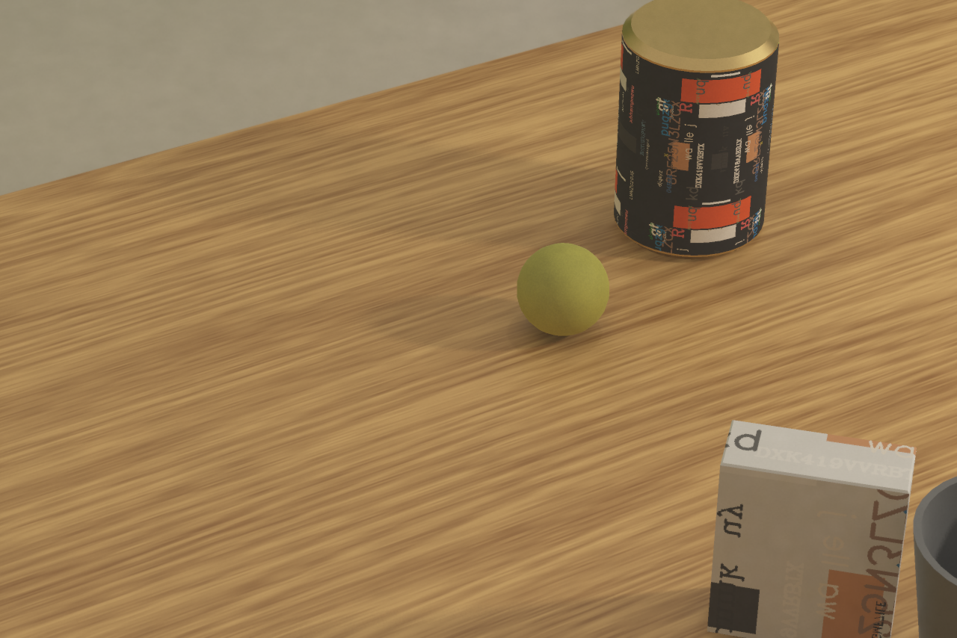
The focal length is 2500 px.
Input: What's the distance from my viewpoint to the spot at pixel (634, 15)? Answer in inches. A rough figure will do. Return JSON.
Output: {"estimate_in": 47}
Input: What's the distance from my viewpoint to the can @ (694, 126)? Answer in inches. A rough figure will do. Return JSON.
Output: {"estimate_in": 46}
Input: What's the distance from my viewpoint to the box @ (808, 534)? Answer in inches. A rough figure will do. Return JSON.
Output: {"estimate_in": 37}
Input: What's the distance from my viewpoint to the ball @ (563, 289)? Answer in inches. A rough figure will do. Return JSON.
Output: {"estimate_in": 45}
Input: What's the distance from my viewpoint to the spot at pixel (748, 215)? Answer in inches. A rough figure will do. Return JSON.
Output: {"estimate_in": 48}
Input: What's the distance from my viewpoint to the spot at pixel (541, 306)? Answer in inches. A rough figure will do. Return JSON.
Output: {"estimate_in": 45}
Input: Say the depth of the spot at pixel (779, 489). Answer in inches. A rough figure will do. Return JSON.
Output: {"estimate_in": 37}
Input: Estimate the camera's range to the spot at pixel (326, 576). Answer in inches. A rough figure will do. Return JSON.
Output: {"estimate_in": 40}
